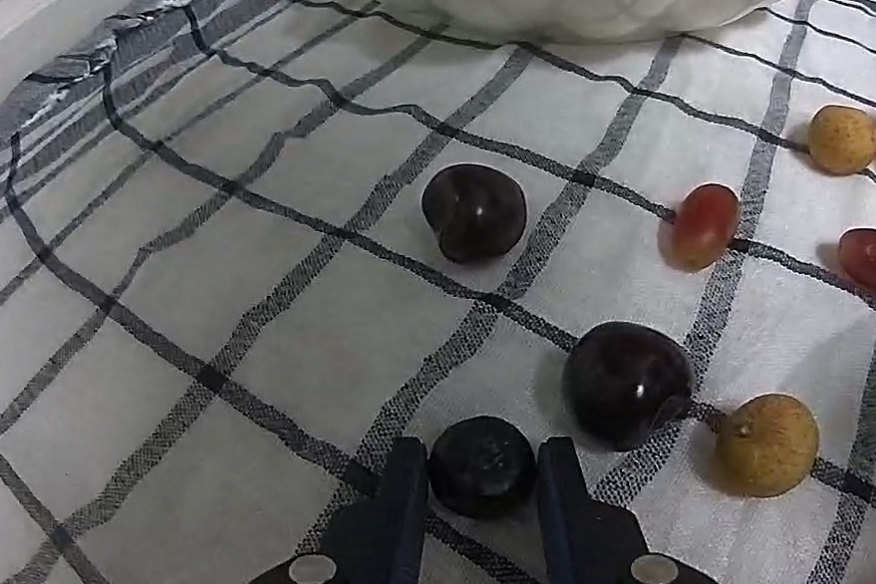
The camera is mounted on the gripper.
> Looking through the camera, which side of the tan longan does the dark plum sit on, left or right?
Left.
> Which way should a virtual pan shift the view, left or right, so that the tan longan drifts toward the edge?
Left.
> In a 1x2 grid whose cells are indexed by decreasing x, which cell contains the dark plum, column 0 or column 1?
Column 0.
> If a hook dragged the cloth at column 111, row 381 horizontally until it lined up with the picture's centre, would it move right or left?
Right.
